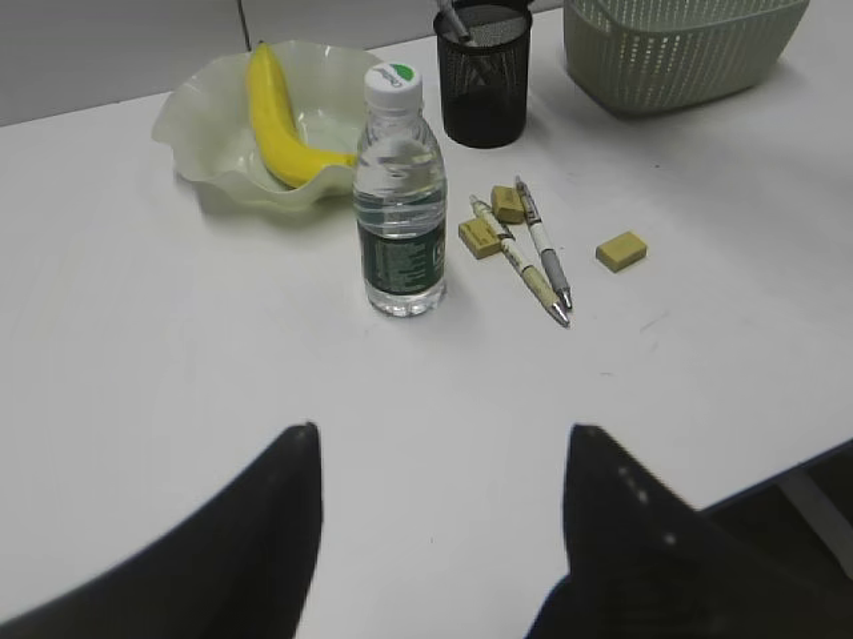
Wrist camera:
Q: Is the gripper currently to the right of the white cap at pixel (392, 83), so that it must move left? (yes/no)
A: Yes.
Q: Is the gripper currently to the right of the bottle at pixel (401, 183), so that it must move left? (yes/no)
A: Yes.
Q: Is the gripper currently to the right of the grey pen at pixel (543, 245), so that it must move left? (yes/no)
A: No.
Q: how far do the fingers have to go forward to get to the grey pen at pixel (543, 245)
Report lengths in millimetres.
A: About 381 millimetres.
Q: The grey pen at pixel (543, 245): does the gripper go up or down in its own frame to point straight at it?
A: Down.
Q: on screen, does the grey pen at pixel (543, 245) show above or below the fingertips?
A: Above.
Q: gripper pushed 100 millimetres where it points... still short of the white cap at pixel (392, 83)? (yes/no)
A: Yes.
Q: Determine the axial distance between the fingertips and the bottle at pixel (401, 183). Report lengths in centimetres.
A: About 27.1 centimetres.
